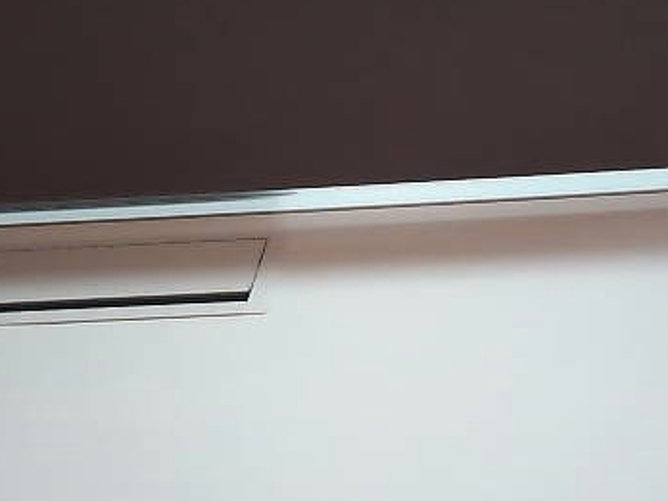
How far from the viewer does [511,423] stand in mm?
395

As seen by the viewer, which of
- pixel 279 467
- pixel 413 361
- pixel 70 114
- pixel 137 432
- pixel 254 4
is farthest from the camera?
pixel 70 114

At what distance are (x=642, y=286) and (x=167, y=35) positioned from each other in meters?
0.33

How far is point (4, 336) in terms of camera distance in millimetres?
511

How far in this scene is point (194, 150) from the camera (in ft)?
2.00

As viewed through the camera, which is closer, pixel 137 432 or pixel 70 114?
pixel 137 432

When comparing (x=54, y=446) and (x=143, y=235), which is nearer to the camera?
(x=54, y=446)

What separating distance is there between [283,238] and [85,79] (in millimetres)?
167

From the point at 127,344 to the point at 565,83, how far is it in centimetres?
32.0

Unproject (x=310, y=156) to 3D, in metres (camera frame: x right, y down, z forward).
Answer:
(-0.016, -0.065, 0.604)

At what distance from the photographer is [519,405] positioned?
1.337ft

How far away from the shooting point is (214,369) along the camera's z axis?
45.9 centimetres

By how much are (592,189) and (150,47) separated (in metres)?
0.33

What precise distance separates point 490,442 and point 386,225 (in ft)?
0.85

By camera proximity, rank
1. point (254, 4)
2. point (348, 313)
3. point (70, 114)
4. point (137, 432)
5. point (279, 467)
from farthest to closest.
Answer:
1. point (70, 114)
2. point (254, 4)
3. point (348, 313)
4. point (137, 432)
5. point (279, 467)

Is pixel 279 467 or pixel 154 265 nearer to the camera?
pixel 279 467

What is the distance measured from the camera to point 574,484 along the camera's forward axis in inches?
13.89

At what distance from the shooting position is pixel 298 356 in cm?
46.5

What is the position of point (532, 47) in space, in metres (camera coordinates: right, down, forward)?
(0.127, -0.129, 0.556)

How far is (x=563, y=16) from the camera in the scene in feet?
1.79

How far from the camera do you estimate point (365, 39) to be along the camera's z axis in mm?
561

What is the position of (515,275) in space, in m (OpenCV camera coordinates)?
(0.111, 0.015, 0.531)

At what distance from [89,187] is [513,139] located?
0.980 feet
